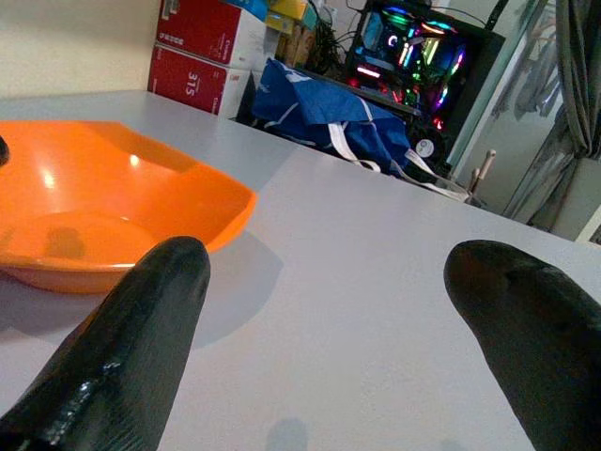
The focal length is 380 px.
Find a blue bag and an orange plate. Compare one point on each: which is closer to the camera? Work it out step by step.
Blue bag: pixel (315, 113), depth ≈ 80.6 cm
Orange plate: pixel (157, 192), depth ≈ 30.0 cm
Comparison: 30.0 < 80.6
Closer to the camera: orange plate
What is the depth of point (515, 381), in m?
0.079
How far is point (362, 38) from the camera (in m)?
1.190
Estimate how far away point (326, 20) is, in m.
1.237
